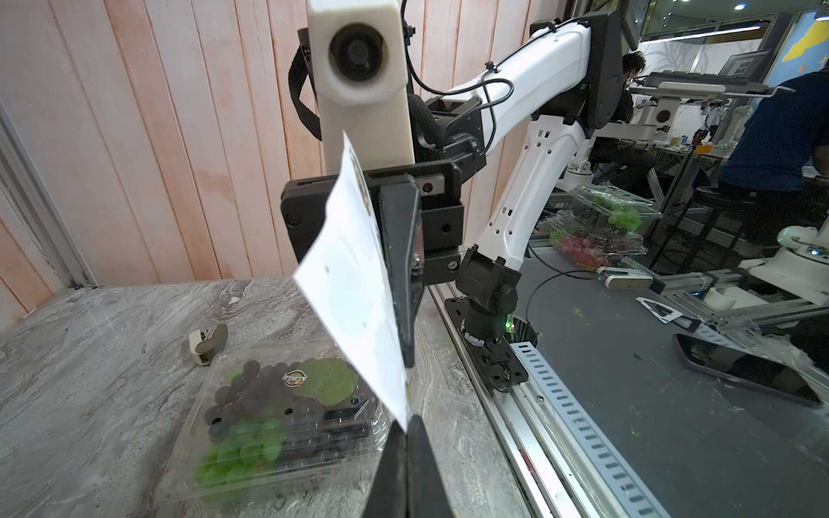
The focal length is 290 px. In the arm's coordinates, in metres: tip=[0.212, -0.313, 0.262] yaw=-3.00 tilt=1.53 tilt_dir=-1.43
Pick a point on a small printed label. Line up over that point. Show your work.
Small printed label: pixel (295, 378)
Going straight down, the gripper lands at: (407, 429)
Offset right in the image ≈ -0.120 m
Offset up in the image ≈ 0.159 m
Image right, in the arm's axes = (cos(yaw), sin(yaw)) = (cos(-3.00), sin(-3.00)) = (-0.990, -0.141)
Image up, in the arm's axes = (-sin(yaw), cos(yaw)) = (0.141, -0.990)
Move = offset right * image right + offset up * image up = -0.120 * (-0.990, -0.141) + 0.159 * (0.141, -0.990) = (0.141, -0.140) m
Target = tip + move = (0.212, -0.313) + (0.141, -0.140) = (0.353, -0.453) m
Distance to move = sqrt(0.141^2 + (-0.140)^2) = 0.199 m
Lined up already (within 0.02 m)? 0.199 >= 0.02, so no
